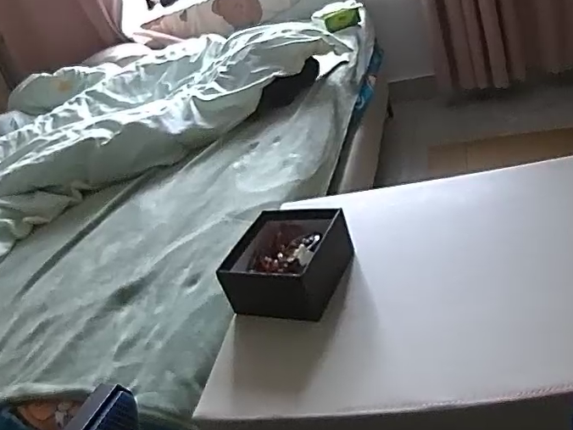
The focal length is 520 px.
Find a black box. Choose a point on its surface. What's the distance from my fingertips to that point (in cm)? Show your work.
Where the fingertips would meet: pixel (357, 382), depth ≈ 12.9 cm
Black box: pixel (302, 296), depth ≈ 49.9 cm
Forward = object depth - fingertip depth = 49.9 - 12.9 = 37.0 cm
Right of the fingertips ≈ -5.0 cm
Down from the fingertips ≈ 1.9 cm
Distance = √(forward² + right² + down²) = √(37.0² + (-5.0)² + 1.9²) = 37.4 cm
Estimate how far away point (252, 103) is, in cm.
106.8
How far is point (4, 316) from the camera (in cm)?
69.7
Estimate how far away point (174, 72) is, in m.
1.46
